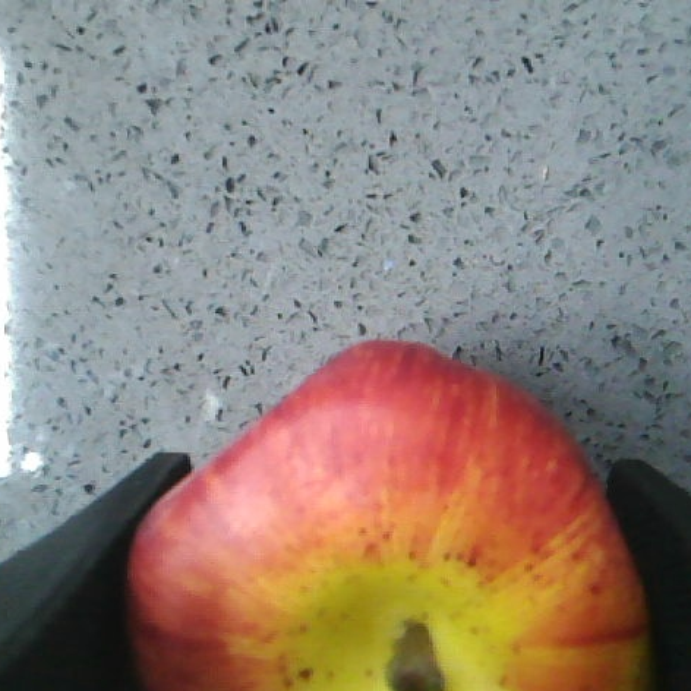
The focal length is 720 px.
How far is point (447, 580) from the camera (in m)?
0.086
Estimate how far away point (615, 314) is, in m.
0.152
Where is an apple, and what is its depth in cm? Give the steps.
Position in the image: (407, 538)
Edges: (144, 521), (615, 521)
Size in the image = 615 - 144 = 471 px
Real size ≈ 5.9 cm
Distance from the camera = focal length * real size / size in the image = 720 * 5.9 / 471 = 9.0 cm
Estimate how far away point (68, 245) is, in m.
0.146
